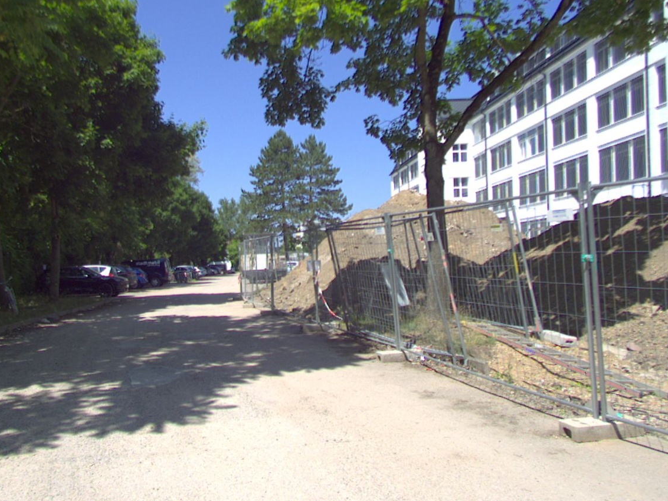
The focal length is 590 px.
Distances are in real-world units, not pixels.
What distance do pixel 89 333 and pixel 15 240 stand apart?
17.3 m

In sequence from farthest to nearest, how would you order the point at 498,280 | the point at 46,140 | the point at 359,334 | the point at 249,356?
1. the point at 46,140
2. the point at 498,280
3. the point at 359,334
4. the point at 249,356

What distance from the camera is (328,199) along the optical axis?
69.8 meters

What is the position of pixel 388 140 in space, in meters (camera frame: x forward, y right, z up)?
(14.71, 1.26, 2.58)

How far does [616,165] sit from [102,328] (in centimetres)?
4144

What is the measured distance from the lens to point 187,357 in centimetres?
873

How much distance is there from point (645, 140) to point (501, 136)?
22.3m

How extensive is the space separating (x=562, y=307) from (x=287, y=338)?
4739 millimetres

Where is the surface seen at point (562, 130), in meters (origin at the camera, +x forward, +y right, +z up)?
(51.96, 18.37, 9.52)

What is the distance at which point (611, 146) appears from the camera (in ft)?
149

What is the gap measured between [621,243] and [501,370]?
5286mm

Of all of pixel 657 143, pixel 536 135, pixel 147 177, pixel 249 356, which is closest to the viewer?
pixel 249 356

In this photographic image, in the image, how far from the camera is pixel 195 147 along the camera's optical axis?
75.3 feet

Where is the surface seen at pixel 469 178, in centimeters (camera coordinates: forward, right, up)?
(7180, 1531, 805)

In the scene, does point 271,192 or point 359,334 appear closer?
point 359,334

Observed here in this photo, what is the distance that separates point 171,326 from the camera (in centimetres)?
1315

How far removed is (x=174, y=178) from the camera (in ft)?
74.0

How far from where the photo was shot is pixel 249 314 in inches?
608

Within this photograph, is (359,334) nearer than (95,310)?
Yes

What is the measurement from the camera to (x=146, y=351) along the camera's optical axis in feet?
30.5

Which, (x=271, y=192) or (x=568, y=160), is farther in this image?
(x=271, y=192)

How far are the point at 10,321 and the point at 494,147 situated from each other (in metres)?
59.1

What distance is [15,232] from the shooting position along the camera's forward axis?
26.1 metres
